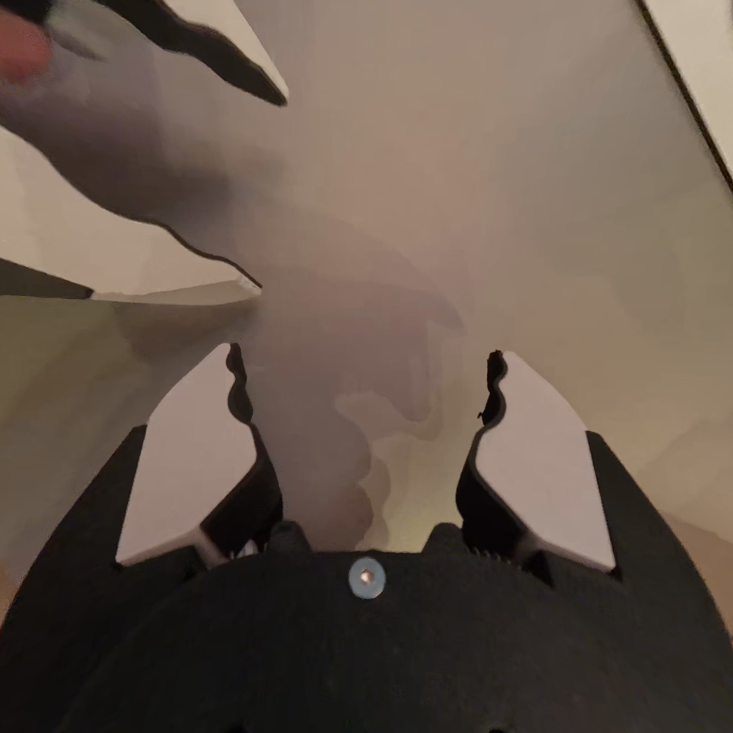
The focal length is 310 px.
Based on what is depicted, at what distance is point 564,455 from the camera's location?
76 millimetres

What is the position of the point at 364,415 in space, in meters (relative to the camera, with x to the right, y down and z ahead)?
(-0.001, 0.024, 0.149)

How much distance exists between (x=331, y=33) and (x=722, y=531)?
345 millimetres

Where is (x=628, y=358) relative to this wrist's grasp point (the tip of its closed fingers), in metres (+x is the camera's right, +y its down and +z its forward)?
(0.147, 0.006, 0.029)

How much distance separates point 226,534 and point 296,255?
11.8 cm

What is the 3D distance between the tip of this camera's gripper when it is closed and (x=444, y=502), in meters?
0.090

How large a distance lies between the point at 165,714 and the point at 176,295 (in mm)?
96

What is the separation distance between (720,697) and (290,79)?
0.219 meters

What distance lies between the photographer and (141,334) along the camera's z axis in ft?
0.436

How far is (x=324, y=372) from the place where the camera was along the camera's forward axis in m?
0.146

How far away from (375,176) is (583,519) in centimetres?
15.5

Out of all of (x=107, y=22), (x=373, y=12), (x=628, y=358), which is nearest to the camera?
(x=107, y=22)

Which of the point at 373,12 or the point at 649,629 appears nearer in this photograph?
the point at 649,629

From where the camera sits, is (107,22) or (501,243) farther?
(501,243)

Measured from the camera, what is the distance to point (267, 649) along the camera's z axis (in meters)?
0.042

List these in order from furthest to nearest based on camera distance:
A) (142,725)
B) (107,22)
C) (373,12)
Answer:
(373,12)
(107,22)
(142,725)

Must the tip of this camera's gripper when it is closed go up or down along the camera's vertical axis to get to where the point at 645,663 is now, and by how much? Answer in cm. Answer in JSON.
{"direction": "down", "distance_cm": 5.3}

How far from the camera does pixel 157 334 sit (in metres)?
0.134

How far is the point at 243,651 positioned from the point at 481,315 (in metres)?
0.154

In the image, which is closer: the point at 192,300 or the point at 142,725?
the point at 142,725

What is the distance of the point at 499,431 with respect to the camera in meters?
0.081

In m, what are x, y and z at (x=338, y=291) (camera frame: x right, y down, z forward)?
(-0.013, -0.036, 0.147)

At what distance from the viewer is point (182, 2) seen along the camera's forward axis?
0.082 m

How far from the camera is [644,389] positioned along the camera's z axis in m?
0.175

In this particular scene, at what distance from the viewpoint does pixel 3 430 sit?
125 mm

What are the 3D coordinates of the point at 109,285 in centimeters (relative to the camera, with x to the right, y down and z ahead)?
(-7.0, -2.2, 8.3)

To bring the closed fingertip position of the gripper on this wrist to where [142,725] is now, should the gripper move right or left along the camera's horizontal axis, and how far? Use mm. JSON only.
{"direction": "left", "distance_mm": 27}
